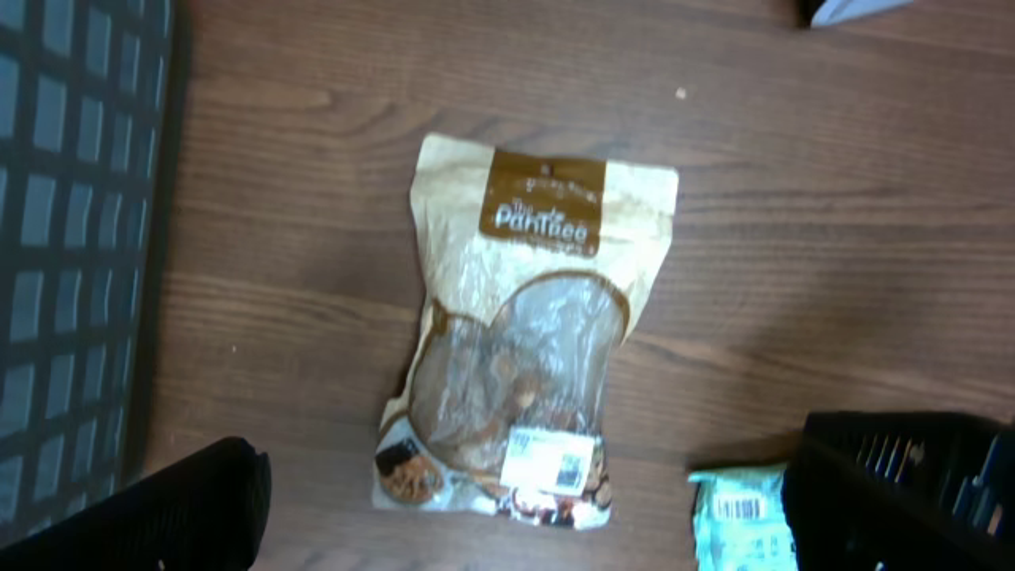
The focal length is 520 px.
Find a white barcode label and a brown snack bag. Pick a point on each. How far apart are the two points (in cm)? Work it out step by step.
White barcode label: pixel (735, 506), depth: about 31.4 cm
Brown snack bag: pixel (544, 230), depth: about 29.6 cm
Gap across the image: about 20.5 cm
Depth gap = 31.4 - 29.6 = 1.8 cm
Total distance = sqrt(gap across the image^2 + depth gap^2) = sqrt(20.5^2 + 1.8^2) = 20.6 cm
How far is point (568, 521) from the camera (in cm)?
31.2
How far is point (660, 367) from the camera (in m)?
0.334
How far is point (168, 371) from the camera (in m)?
0.316
